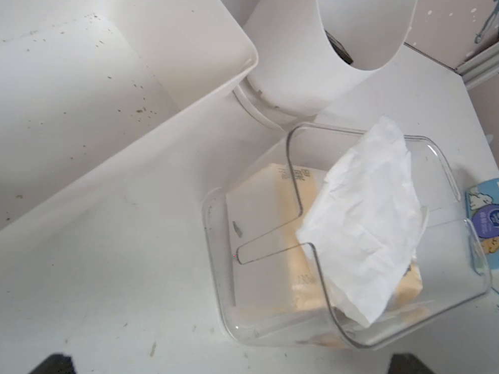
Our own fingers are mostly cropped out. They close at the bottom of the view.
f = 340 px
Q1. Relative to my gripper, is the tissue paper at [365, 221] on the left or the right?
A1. right

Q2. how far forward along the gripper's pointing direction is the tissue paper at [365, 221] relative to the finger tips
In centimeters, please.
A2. 10.5 cm

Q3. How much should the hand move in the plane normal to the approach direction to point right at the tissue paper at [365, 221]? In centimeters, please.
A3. right: 7.8 cm; down: 2.5 cm

